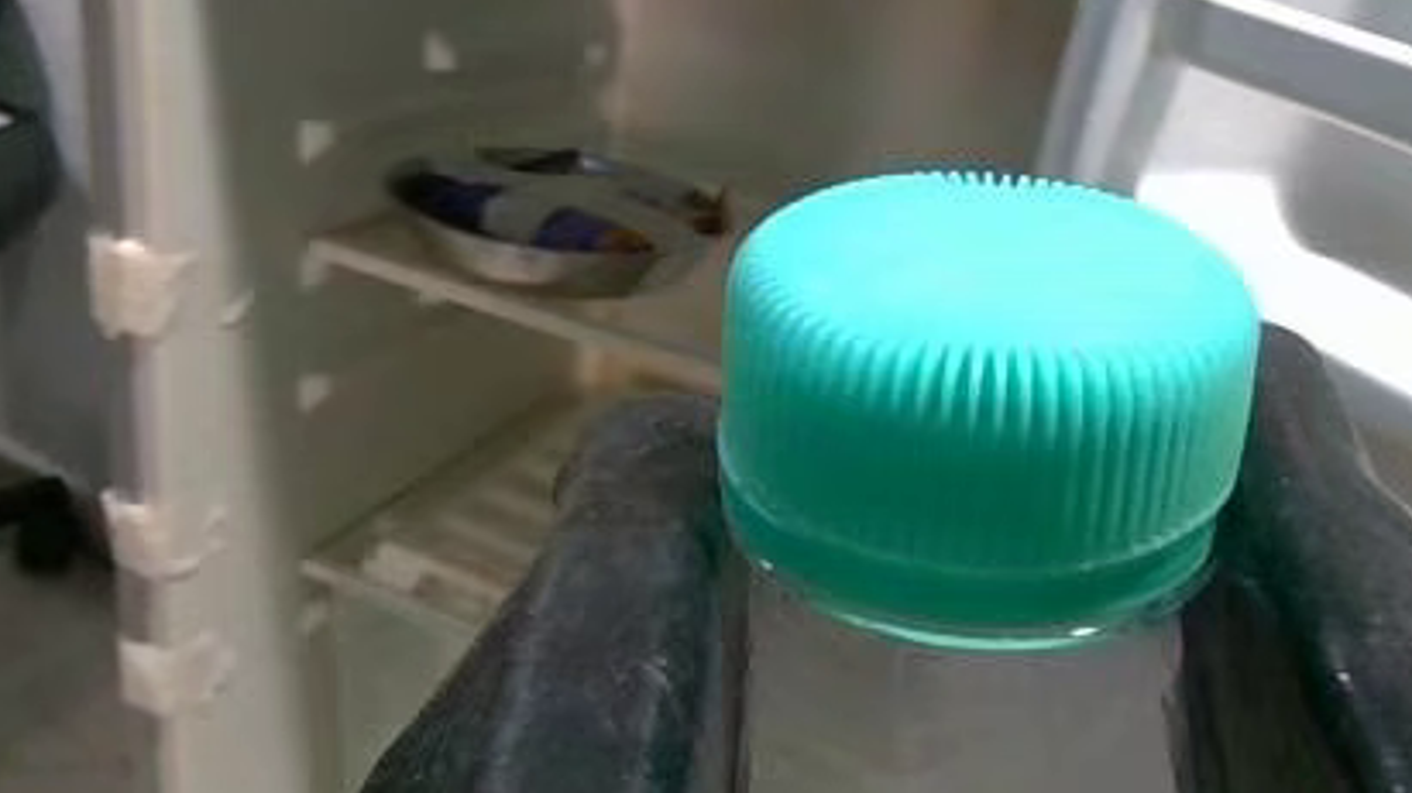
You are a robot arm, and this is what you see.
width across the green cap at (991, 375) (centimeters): 3
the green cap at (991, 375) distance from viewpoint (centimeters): 6
